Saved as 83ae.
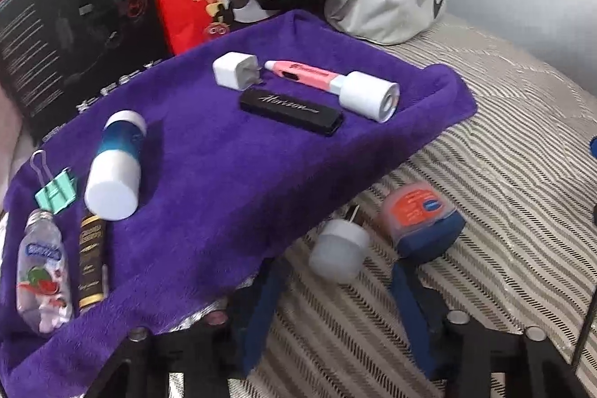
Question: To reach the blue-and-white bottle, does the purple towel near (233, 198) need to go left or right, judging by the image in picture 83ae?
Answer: Left

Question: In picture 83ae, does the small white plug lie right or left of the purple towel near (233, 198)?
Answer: Right

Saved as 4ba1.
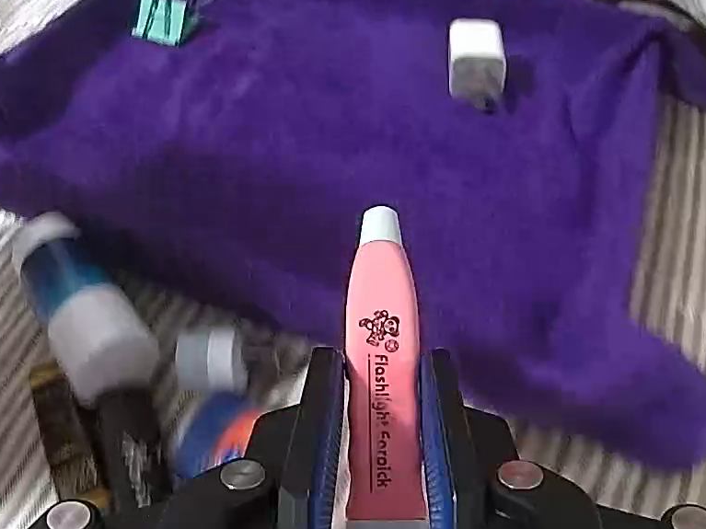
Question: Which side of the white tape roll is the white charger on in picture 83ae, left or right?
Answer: Left

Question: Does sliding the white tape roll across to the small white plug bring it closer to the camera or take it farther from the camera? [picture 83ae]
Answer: Closer

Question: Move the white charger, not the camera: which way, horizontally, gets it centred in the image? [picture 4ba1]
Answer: Left

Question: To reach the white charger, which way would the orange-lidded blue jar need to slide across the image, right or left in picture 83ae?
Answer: Left

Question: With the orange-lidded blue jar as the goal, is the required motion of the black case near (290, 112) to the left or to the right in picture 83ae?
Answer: Right

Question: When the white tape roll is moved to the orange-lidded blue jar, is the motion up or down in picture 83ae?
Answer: Down

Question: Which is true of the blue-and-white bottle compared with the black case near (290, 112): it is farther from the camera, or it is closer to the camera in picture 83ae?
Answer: Closer

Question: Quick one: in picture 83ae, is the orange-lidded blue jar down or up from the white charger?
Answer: Down

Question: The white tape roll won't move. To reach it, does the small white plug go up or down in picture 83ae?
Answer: Up

